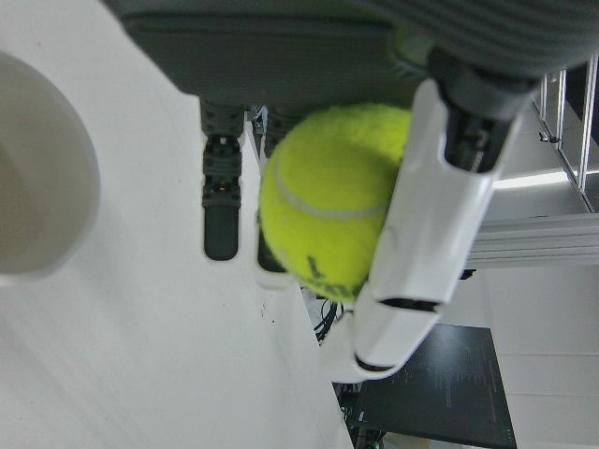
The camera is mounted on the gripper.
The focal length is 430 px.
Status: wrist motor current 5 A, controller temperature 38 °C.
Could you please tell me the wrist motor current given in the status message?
The wrist motor current is 5 A.
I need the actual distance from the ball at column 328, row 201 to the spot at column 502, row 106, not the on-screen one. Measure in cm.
4.3
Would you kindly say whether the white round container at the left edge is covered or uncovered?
Uncovered, with an open top
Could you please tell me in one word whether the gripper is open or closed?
Closed
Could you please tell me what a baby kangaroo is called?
A joey
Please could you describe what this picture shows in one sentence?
A robotic hand with white and black fingers holds a yellow-green tennis ball above a white surface, with a white round container at the left.
